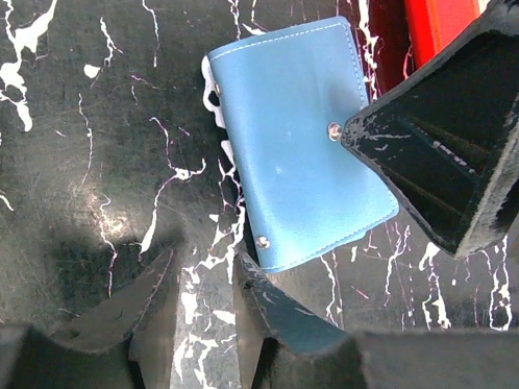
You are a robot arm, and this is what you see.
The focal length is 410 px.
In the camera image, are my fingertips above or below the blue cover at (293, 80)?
below
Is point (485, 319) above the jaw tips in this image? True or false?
false
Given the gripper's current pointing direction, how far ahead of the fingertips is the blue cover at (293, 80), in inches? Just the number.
3.3
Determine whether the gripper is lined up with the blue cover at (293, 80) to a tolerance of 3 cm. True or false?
false
